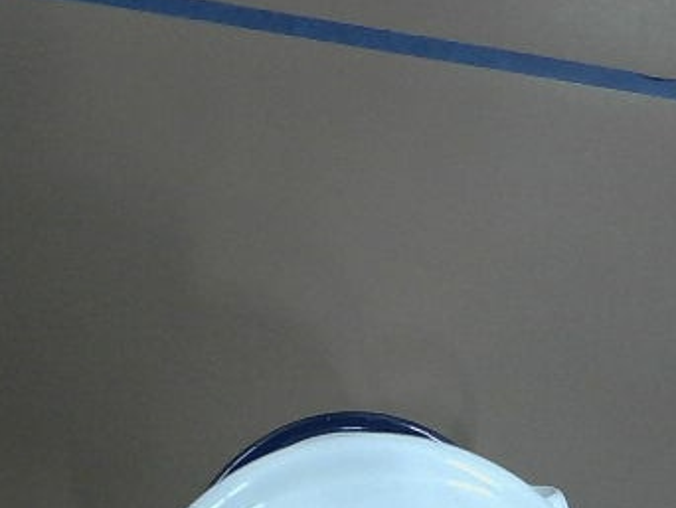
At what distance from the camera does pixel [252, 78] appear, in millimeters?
about 400 mm
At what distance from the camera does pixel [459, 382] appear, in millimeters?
about 391 mm
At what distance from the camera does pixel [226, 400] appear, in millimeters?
about 380 mm
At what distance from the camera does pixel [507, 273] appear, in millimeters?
about 400 mm
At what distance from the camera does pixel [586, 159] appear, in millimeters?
about 411 mm
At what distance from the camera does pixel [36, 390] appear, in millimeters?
about 372 mm
